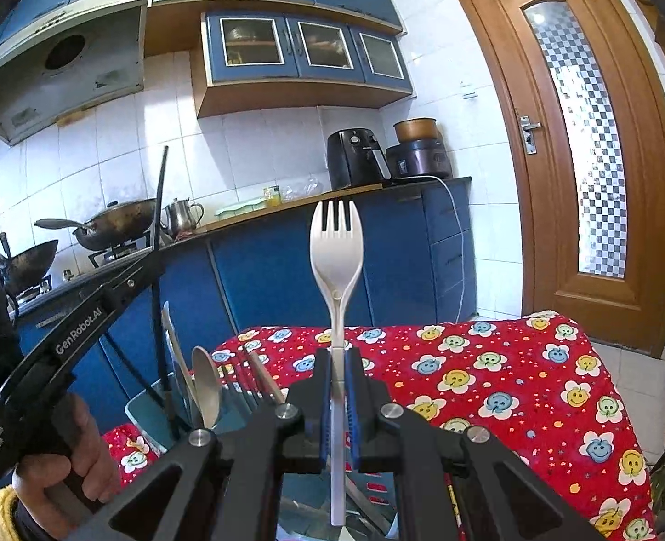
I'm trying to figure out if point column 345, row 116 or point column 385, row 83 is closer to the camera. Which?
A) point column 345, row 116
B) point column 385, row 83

B

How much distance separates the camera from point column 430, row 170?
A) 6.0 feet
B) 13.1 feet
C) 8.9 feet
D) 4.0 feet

D

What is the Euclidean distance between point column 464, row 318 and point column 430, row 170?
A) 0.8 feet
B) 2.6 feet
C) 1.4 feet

B

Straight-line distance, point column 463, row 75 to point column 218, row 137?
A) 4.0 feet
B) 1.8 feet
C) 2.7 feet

A

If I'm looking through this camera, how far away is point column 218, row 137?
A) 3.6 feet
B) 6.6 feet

A

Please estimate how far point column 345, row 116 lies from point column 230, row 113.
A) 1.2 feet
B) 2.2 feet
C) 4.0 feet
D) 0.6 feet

B

